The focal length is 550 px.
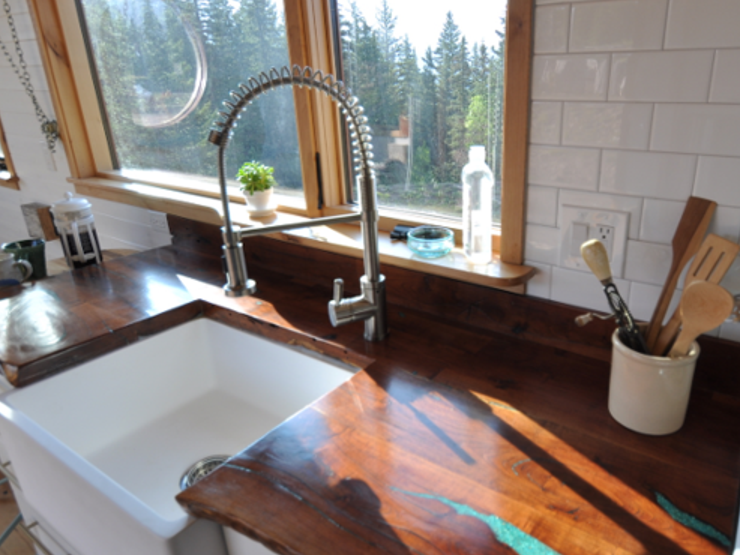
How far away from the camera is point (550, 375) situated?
3.32 ft

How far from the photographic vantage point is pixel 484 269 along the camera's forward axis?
1.13 metres

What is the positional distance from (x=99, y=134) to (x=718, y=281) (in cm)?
225

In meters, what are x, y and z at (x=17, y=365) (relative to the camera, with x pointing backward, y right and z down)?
(-1.14, -0.70, 0.17)

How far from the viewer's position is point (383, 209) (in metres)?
1.48

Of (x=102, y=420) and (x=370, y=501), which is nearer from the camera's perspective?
(x=370, y=501)

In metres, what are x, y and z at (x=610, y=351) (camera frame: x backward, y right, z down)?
(-1.04, 0.46, 0.14)

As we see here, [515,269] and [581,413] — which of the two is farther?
[515,269]

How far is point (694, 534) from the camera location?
661 mm

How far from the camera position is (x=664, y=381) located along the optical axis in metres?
0.80

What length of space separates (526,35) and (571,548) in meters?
0.82

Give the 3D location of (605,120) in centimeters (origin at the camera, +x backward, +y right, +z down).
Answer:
(-93, 41, -27)

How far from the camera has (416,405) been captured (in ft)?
3.12

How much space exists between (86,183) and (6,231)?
128cm

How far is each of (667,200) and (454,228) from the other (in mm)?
522

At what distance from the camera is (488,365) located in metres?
1.06

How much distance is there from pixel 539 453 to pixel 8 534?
5.73 ft

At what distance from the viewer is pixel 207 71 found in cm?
176

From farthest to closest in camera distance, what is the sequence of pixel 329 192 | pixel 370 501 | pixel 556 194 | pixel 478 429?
pixel 329 192
pixel 556 194
pixel 478 429
pixel 370 501

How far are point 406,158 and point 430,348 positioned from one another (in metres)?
0.52

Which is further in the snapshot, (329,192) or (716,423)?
(329,192)

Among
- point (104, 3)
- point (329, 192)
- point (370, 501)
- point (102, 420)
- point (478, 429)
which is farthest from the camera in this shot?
point (104, 3)

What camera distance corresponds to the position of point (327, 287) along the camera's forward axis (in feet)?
4.81
